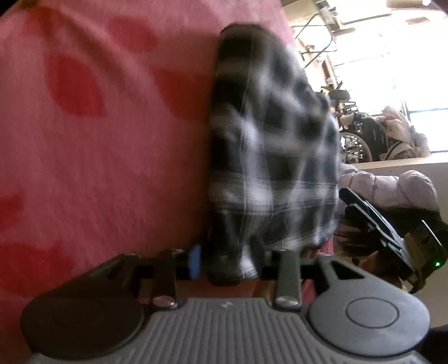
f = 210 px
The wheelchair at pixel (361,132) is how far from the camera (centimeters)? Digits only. 138.7
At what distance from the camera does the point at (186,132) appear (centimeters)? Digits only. 16.0
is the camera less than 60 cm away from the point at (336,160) yes
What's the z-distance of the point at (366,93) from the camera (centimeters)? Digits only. 218.7
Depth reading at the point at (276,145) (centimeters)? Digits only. 20.3
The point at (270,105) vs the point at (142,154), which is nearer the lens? point at (142,154)
